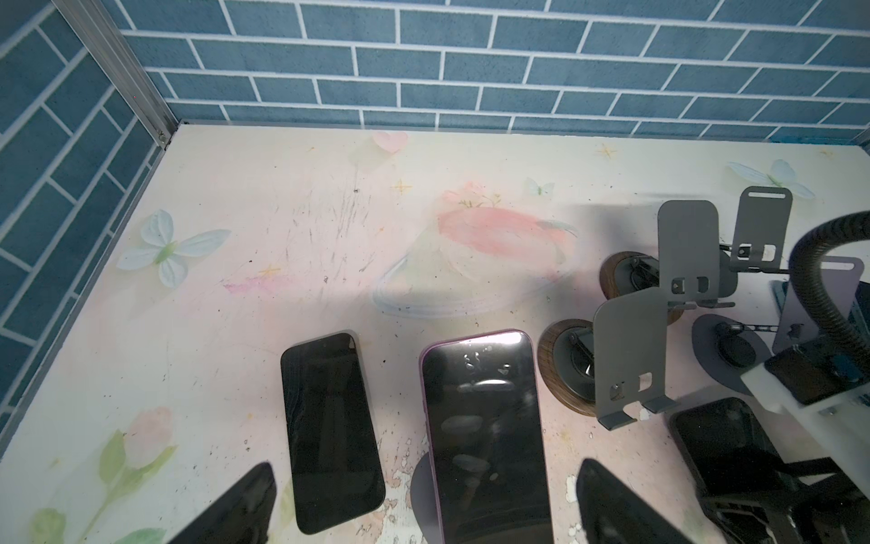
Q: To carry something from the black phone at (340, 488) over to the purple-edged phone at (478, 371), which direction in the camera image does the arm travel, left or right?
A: right
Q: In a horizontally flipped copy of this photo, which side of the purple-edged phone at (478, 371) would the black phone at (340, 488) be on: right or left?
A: right
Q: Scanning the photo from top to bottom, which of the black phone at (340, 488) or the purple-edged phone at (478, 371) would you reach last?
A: the black phone
